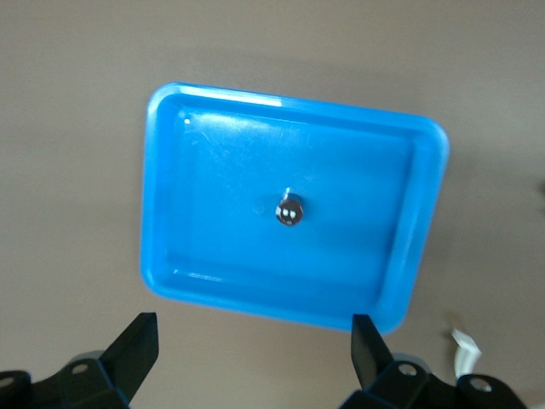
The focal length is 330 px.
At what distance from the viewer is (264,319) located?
0.452m

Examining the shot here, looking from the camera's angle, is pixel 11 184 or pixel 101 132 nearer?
pixel 101 132

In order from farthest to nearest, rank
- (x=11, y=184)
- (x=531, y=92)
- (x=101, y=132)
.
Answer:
(x=11, y=184)
(x=101, y=132)
(x=531, y=92)

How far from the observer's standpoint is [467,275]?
41.2 cm

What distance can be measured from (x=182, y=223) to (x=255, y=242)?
3.83 inches

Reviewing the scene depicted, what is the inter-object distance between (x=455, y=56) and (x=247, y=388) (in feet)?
1.655

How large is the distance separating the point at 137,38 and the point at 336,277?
37.7 cm

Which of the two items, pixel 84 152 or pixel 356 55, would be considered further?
pixel 84 152

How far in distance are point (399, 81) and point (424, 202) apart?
0.139 metres

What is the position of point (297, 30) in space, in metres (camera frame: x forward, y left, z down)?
(0.365, -0.025, -0.198)

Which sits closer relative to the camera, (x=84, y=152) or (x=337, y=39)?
(x=337, y=39)

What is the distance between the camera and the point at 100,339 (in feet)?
1.585

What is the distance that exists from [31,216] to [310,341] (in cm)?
41.8

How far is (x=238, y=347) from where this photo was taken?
1.525 feet

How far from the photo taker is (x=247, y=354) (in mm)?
466

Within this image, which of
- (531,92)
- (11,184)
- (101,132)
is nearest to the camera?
(531,92)

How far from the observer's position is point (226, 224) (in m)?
0.425

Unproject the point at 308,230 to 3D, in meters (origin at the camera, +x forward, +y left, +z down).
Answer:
(0.417, -0.042, 0.028)

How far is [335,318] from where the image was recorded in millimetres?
413

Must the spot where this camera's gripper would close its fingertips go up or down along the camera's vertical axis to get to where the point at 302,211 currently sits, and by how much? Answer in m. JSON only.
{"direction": "up", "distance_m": 0.058}

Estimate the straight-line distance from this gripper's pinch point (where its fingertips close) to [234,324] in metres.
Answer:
0.313

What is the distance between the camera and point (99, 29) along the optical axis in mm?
383

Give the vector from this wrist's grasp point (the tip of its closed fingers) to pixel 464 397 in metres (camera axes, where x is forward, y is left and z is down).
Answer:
(-0.072, -0.064, -0.009)

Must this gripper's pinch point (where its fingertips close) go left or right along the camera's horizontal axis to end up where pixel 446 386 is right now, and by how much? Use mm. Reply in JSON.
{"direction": "right", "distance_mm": 65}

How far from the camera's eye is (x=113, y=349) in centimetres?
11.7

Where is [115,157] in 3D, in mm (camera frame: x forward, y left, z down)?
(417, 203, -65)

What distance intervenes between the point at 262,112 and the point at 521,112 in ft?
0.946
